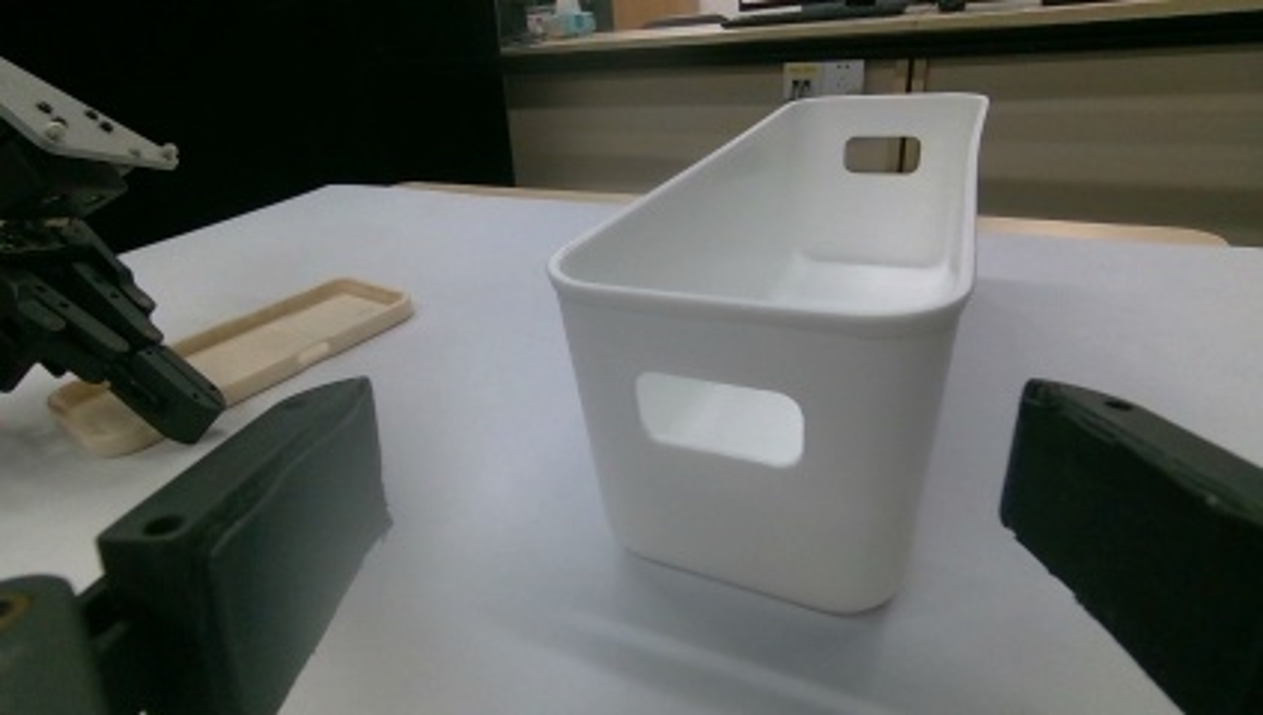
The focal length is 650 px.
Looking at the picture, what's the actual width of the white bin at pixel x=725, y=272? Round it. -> 3 inches
